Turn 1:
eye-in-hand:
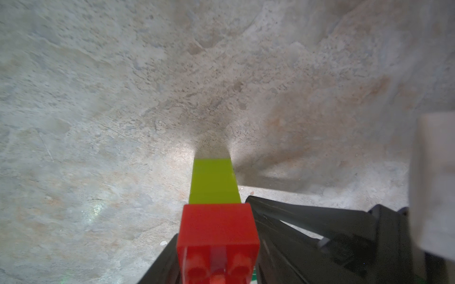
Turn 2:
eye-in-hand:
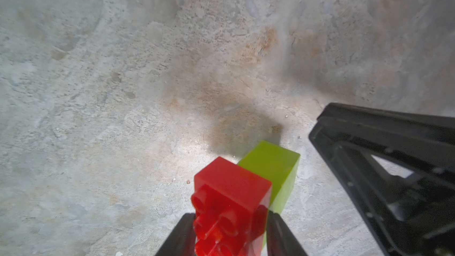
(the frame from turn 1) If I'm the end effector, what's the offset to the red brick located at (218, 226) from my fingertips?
left: 0.1 cm, then up: 3.0 cm, then back: 1.6 cm
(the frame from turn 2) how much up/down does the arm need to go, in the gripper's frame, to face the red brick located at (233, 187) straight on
up: 2.6 cm
